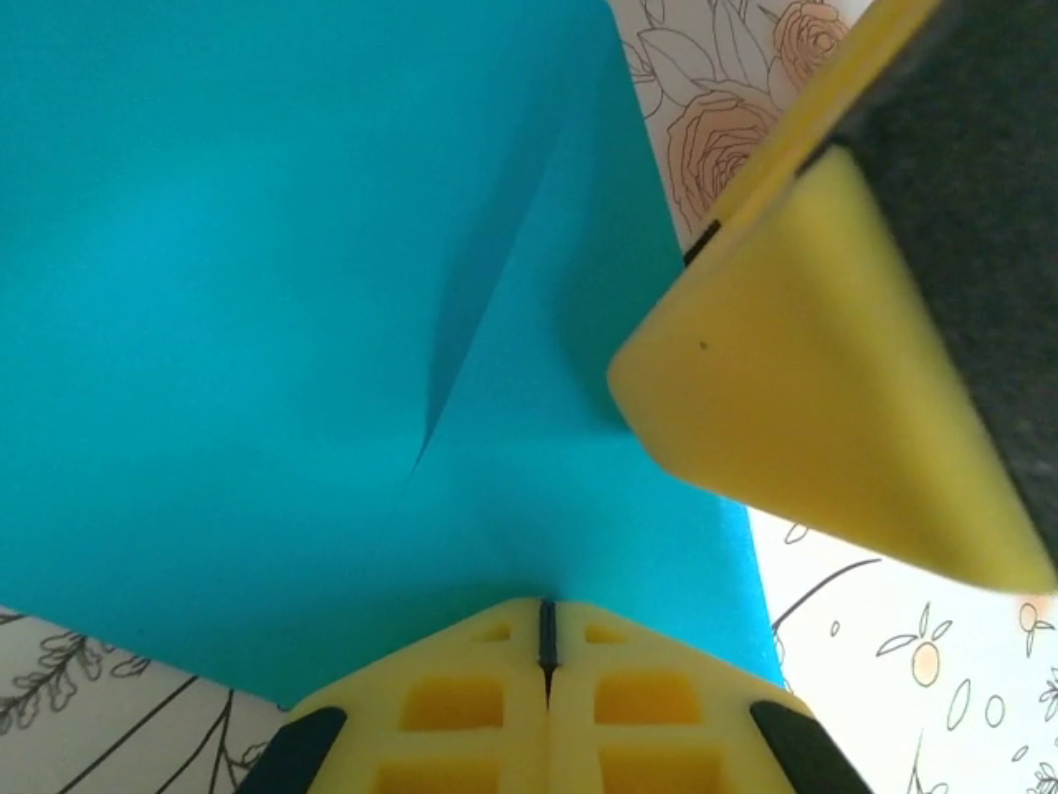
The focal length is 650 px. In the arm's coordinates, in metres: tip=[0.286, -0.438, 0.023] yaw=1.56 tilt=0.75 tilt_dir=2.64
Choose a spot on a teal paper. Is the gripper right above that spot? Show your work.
Teal paper: at (333, 252)
Spot straight below the gripper: (539, 630)
Offset right in the image ~ -0.033 m
Offset up in the image ~ 0.055 m
Image right, in the arm's axes = (cos(yaw), sin(yaw)) = (cos(1.56), sin(1.56)) = (0.011, 1.000)
Image up, in the arm's axes = (-sin(yaw), cos(yaw)) = (-1.000, 0.011)
Move = offset right * image right + offset up * image up = -0.033 * (0.011, 1.000) + 0.055 * (-1.000, 0.011) = (-0.055, -0.032) m
New position = tip + move = (0.286, -0.438) + (-0.055, -0.032) = (0.231, -0.470) m
Length of the move = sqrt((-0.055)**2 + (-0.032)**2) = 0.064 m
Lined up (within 0.02 m)? 0.064 >= 0.02, so no
